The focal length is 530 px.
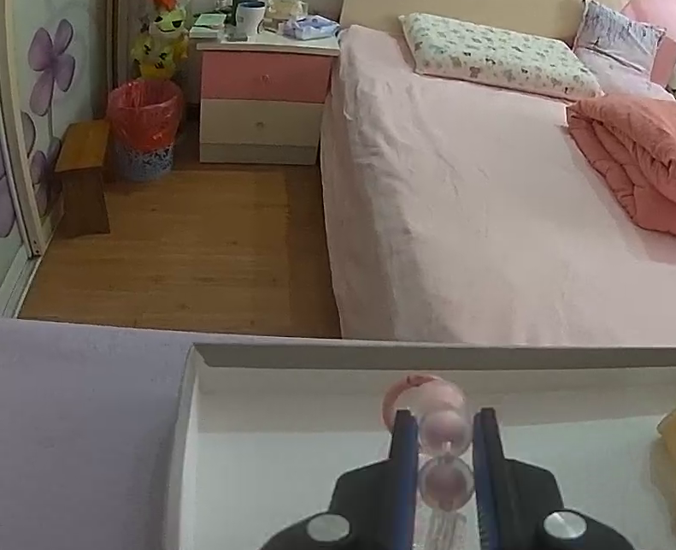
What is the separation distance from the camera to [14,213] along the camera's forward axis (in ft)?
4.090

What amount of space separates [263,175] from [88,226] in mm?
639

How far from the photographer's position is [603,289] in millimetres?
858

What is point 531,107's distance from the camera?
1.485 meters

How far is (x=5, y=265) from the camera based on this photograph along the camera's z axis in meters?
1.214

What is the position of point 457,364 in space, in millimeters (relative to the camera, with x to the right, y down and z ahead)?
(58, 44, 250)

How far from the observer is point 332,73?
167.7 centimetres

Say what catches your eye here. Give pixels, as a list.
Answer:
- pink bead bracelet (438,484)

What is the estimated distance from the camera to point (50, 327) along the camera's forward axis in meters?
0.267

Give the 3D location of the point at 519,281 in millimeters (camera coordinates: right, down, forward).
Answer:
(302, 10, 842)

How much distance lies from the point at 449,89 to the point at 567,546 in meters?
1.552

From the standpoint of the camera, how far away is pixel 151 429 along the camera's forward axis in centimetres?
23.0

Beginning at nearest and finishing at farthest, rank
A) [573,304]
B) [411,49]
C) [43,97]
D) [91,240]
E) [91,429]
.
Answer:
[91,429], [573,304], [43,97], [91,240], [411,49]

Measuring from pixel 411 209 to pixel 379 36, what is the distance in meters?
1.085

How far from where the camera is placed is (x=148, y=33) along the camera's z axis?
165.3 cm

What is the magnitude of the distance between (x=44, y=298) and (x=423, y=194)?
1039 millimetres

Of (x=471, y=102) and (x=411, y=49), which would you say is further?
(x=411, y=49)

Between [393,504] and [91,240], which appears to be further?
[91,240]
